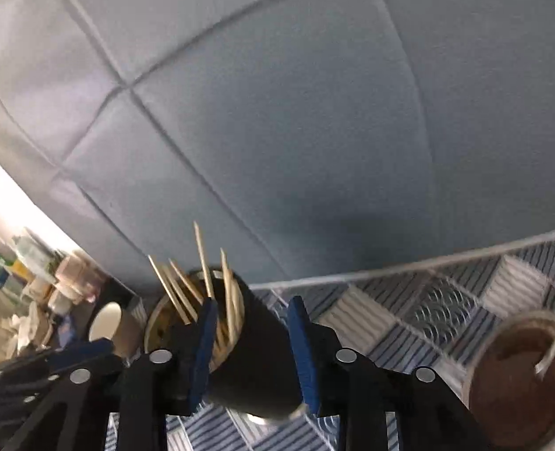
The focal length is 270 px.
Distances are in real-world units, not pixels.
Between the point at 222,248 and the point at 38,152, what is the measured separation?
0.30 meters

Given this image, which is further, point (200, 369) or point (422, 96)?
point (422, 96)

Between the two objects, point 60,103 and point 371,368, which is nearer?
point 371,368

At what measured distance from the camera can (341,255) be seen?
309 mm

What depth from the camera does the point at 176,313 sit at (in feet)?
0.74

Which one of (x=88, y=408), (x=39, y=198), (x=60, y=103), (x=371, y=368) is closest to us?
(x=88, y=408)

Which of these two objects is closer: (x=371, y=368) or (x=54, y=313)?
(x=371, y=368)

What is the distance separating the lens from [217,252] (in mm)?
346

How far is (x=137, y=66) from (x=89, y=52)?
5.7 cm

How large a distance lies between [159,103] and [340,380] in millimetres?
230

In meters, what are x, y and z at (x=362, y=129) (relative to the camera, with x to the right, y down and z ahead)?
(0.066, -0.073, 0.192)

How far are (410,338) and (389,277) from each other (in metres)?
0.08

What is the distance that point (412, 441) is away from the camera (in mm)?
46

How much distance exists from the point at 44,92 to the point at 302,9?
27.5cm

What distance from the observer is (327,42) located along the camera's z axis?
5.83 inches

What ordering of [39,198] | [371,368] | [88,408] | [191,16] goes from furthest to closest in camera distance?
[39,198], [191,16], [371,368], [88,408]

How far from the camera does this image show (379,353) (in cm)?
25.5

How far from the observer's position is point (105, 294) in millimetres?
481

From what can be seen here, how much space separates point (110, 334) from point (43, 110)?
1.335 ft

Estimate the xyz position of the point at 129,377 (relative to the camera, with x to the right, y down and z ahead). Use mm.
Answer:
(-41, 43, 59)

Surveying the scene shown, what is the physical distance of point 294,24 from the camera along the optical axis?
14.2cm

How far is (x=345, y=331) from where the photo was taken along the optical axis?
11.54 inches

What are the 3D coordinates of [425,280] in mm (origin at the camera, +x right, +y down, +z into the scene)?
(178, 62, 285)
